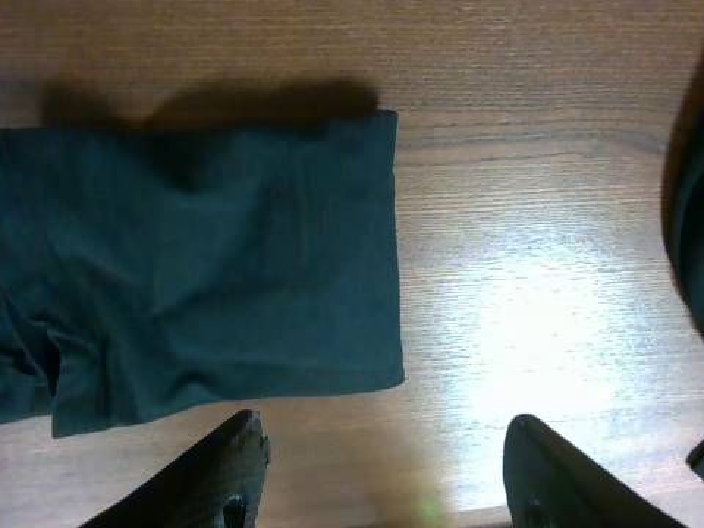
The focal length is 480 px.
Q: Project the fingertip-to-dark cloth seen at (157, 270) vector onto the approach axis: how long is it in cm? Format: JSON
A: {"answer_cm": 14}
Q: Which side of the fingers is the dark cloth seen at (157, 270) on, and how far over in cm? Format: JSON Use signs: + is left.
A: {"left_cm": 11}
